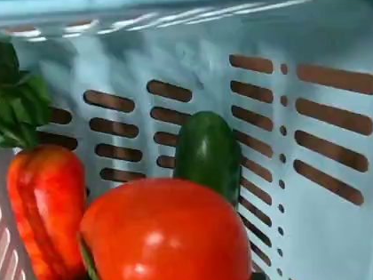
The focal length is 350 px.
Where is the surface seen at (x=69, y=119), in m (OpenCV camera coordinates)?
(-0.074, -0.013, 0.220)

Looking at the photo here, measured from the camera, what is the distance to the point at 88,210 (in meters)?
0.136

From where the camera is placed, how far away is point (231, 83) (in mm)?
229

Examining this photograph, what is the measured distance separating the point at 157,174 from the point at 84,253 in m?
0.125

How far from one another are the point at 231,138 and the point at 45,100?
11.5cm

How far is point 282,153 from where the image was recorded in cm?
19.4

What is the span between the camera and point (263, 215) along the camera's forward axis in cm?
22.7

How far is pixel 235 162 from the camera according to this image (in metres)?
0.230

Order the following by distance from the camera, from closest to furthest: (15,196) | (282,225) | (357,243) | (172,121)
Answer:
1. (357,243)
2. (15,196)
3. (282,225)
4. (172,121)

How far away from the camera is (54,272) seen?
20.6 centimetres

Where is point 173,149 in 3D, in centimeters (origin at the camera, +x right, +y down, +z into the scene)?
(-0.9, 0.7, 25.0)

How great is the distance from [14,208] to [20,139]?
3.9cm

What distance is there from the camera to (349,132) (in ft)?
0.484

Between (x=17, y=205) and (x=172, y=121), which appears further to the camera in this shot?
(x=172, y=121)

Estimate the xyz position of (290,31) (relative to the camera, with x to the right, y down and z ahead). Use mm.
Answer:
(48, -49, 159)

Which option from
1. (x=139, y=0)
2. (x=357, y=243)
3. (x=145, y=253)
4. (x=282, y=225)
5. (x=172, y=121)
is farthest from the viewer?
(x=172, y=121)

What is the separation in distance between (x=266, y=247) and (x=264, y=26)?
14.5 centimetres

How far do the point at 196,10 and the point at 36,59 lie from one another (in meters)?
0.150

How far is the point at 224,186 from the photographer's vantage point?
227mm

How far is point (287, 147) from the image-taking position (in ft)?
0.620

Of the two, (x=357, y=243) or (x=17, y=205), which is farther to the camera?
(x=17, y=205)

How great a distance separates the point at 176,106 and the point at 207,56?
0.039 metres

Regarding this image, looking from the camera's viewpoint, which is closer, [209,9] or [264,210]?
[209,9]
